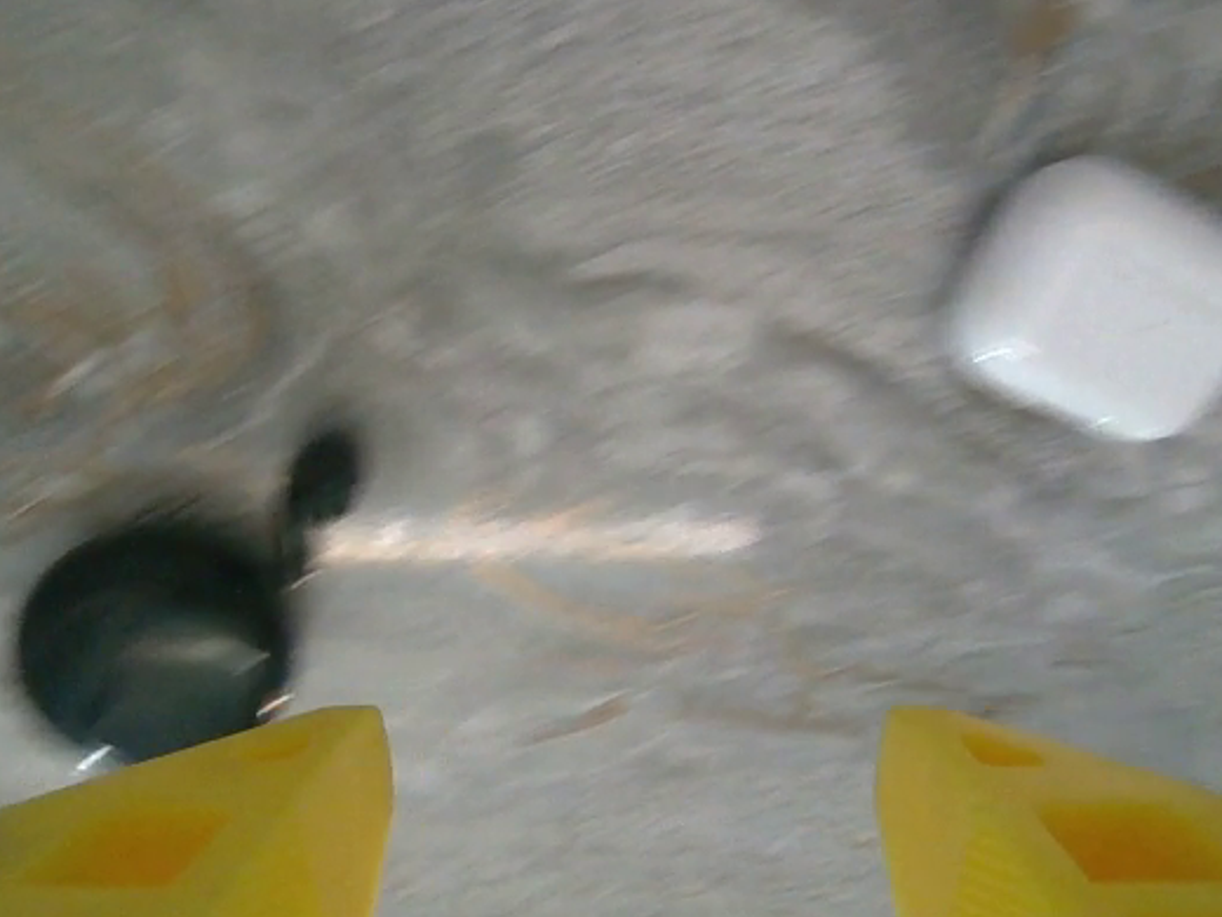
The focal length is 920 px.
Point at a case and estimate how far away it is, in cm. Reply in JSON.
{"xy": [1115, 299], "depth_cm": 16.9}
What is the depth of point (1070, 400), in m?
0.177
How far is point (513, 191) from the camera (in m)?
0.163
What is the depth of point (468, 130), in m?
0.158
